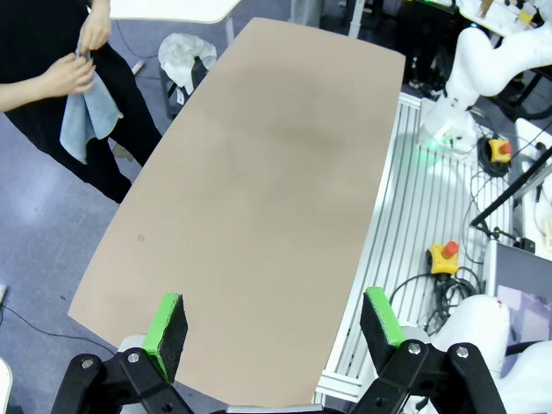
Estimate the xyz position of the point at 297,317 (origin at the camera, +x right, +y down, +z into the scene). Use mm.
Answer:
(45, 235, 647)

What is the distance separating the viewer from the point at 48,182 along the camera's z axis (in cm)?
181.1

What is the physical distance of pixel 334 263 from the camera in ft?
2.29

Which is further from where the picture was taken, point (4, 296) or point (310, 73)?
point (4, 296)

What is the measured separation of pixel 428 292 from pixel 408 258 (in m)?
0.12

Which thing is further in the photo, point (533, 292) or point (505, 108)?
point (505, 108)

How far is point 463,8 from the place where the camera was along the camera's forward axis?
142.5cm

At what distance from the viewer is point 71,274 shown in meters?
1.56

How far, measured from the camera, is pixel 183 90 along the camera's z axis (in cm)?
170.4

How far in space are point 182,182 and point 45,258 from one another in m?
1.49

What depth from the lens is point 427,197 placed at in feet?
3.05

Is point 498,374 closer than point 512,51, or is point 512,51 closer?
point 498,374

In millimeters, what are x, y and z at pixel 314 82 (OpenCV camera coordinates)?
(120, -386, 935)

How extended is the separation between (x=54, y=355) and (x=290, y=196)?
5.450 ft

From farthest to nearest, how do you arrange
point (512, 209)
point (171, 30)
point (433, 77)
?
point (171, 30)
point (433, 77)
point (512, 209)

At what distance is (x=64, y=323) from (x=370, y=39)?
3001 millimetres

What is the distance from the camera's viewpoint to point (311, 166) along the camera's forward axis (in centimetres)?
80.3

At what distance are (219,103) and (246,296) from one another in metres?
0.56

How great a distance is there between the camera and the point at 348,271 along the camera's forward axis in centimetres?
68.9

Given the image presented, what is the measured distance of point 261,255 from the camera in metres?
0.70

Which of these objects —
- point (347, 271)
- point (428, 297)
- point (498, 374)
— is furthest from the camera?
point (428, 297)

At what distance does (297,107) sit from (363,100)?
207mm

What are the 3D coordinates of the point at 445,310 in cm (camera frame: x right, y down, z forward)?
(46.2, 28.1, 75.2)
